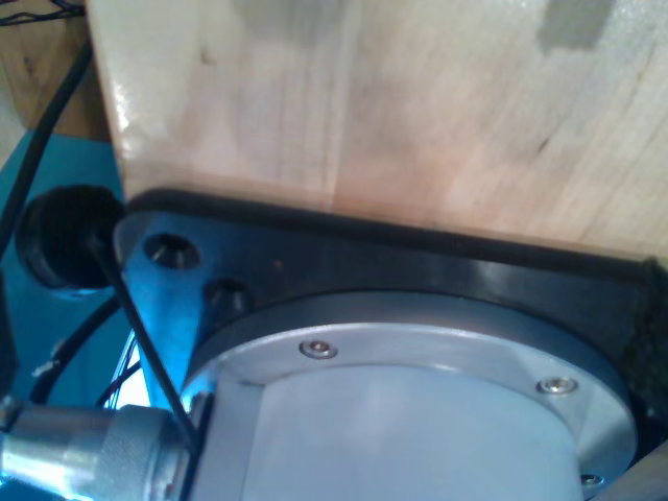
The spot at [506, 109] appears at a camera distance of 10.5 cm.
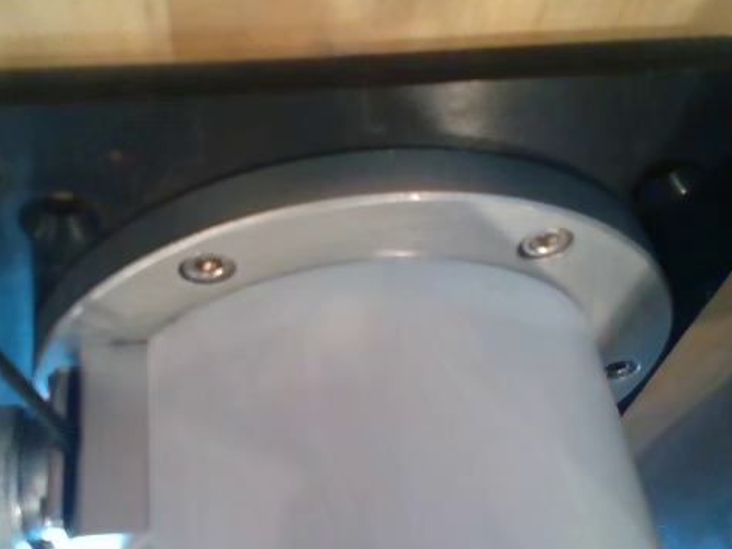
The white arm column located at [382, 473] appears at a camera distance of 14.5 cm.
